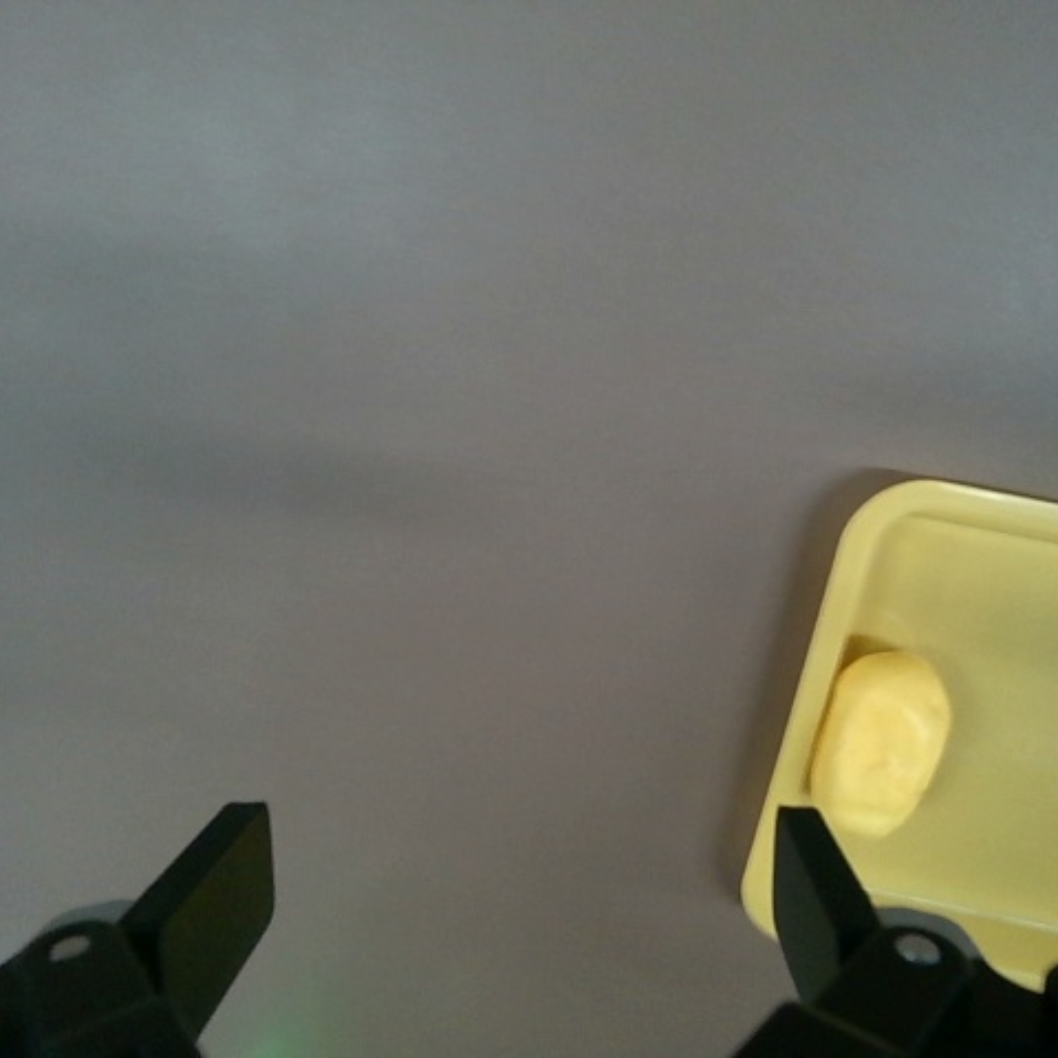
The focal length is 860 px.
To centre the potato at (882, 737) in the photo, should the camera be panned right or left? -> Right
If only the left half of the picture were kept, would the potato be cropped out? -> Yes
